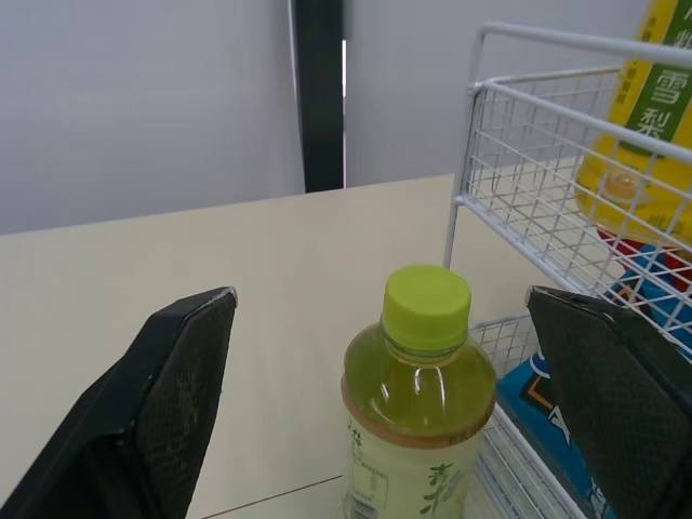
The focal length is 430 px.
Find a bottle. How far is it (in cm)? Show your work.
Location: (415, 410)
Endpoints: (342, 391), (494, 391)
Size in the image = 494 - 342 = 152 px
Physical size: about 5.7 cm
Distance = focal length * physical size / size in the image = 430 * 5.7 / 152 = 16.1 cm
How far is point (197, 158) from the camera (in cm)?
64.9
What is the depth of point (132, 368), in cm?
6.4
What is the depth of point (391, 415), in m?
0.149
